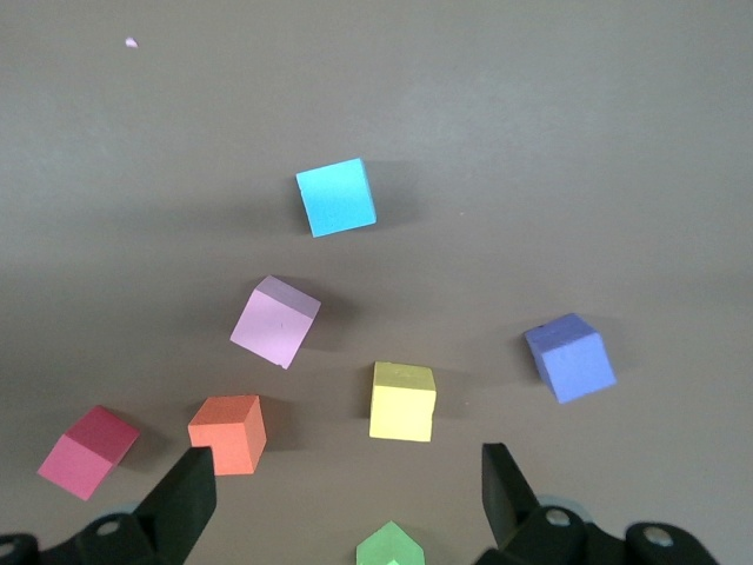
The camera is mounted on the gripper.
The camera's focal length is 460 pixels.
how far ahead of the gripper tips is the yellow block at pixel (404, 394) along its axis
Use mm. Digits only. 282
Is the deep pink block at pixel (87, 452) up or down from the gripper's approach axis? down
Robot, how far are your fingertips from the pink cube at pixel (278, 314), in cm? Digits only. 28.6
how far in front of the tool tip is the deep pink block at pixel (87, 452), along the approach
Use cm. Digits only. 29.8
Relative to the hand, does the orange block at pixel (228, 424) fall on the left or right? left
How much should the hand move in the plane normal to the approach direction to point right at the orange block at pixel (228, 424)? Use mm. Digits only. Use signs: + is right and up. -140, -118
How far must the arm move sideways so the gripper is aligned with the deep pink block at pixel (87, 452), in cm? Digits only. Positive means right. -29.3
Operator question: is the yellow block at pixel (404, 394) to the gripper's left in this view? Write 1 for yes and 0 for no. 0
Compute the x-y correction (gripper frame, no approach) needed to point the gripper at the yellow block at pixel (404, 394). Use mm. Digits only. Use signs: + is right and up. 39, -84
